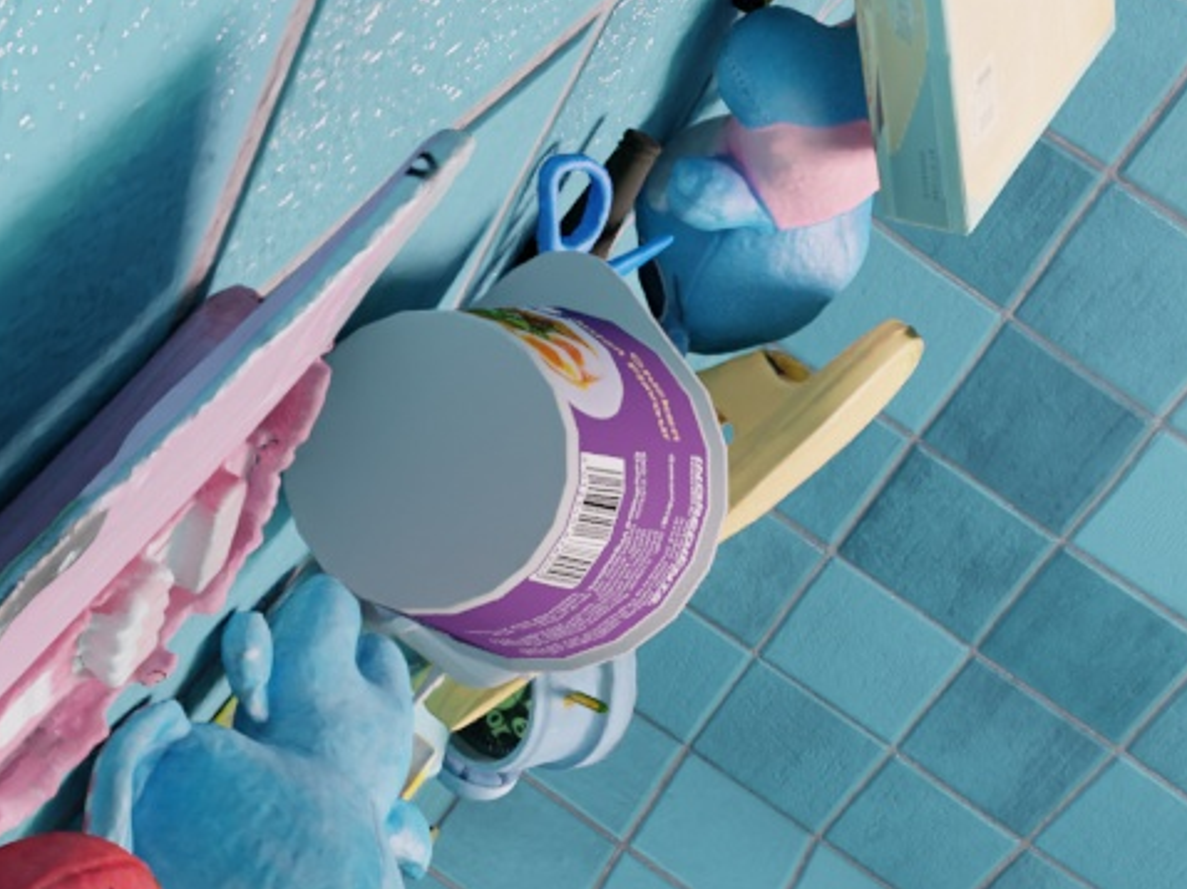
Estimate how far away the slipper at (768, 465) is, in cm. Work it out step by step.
Edge pixels: (431, 709), (885, 321)
Actual size across the view ≈ 25.3 cm
Size in pixels = √((885 - 431)² + (709 - 321)²) = 597 px
Focal length ≈ 2280 px
Distance = focal length · actual size / size in pixels = 2280 · 25.3 / 597 = 96.6 cm
